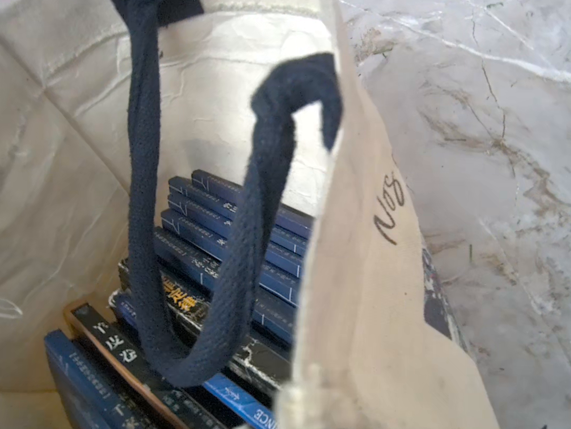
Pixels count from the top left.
1. 0.13 meters: is the spot at (x=50, y=140) farther than that from the camera?
yes
2. Which one's further back, the spot at (x=66, y=354) or the spot at (x=239, y=379)?
spot at (x=66, y=354)
3. Is it the case that the spot at (x=478, y=157) is closer to the camera than the spot at (x=522, y=326)?
no
